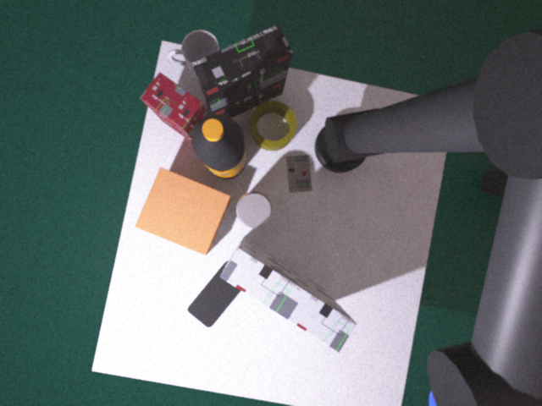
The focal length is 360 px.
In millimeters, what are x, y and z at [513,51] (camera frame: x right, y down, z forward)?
(153, -96, 229)

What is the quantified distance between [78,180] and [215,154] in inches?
56.66

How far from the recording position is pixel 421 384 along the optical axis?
180.3 centimetres

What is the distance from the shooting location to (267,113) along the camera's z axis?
85.0cm

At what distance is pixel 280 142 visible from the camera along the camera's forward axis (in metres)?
0.802

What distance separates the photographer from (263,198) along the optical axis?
0.734 metres

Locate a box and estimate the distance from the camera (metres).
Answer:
(288,294), 0.577 metres

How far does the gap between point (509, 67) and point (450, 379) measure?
0.854 ft

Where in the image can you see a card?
(299, 173)

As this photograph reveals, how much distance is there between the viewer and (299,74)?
85.7cm

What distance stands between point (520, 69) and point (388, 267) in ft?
2.234

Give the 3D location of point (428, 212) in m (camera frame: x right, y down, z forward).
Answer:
(0.376, 0.023, 0.863)

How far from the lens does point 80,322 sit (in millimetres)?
1729

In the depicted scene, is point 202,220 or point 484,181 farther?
point 484,181

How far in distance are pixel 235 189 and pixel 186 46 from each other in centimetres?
32.5

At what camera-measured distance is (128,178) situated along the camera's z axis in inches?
69.35

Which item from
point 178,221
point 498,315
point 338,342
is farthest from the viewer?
point 178,221

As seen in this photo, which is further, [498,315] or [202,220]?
[202,220]

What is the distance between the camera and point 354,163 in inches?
32.36
